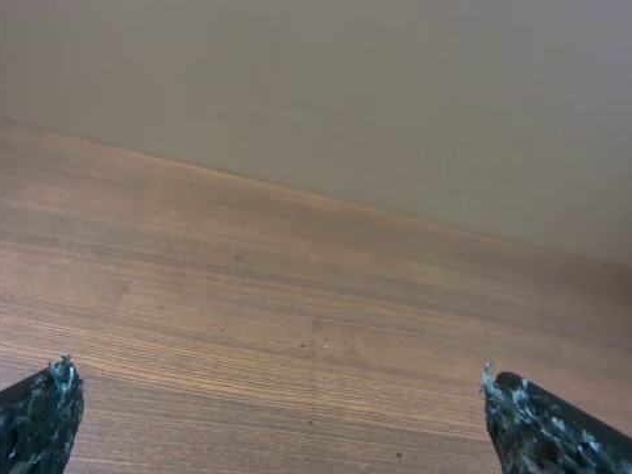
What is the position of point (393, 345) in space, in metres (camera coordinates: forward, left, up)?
(0.390, -0.069, -0.098)

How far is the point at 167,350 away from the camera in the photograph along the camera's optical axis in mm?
308

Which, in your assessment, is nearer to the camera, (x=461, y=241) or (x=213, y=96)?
(x=213, y=96)

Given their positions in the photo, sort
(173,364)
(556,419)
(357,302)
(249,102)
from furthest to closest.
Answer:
1. (249,102)
2. (357,302)
3. (173,364)
4. (556,419)

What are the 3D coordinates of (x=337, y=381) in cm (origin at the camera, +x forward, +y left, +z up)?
(33.4, -1.6, -11.3)

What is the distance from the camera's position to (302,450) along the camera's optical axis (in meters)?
0.273

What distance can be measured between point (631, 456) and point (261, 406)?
0.847 feet

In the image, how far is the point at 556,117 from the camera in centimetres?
60.6

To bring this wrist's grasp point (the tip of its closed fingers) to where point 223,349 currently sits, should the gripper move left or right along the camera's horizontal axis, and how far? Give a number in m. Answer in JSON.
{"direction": "left", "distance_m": 0.065}

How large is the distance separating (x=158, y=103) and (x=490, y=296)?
48.7cm

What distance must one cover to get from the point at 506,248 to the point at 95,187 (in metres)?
0.577

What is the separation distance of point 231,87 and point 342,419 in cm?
42.9

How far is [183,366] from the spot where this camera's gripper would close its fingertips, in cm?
23.1

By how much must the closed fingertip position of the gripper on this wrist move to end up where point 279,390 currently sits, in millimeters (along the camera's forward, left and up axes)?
(214, 20, -78)

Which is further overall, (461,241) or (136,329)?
(461,241)

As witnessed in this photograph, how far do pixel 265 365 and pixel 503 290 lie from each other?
0.351m

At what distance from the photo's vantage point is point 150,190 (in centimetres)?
50.0

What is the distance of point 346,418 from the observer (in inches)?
12.04

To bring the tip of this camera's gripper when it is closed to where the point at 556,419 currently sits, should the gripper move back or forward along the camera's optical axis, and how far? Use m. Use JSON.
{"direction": "back", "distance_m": 0.019}

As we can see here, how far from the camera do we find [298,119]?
580 millimetres

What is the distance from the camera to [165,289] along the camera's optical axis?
362mm

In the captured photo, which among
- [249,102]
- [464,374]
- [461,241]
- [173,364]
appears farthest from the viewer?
[461,241]

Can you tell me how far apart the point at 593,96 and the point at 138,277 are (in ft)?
2.030

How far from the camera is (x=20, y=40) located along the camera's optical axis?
50.4 cm

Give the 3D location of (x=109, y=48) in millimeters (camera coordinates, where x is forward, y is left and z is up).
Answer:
(517, 258, 237)

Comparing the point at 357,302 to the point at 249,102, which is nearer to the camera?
the point at 357,302

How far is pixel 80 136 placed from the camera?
56.8cm
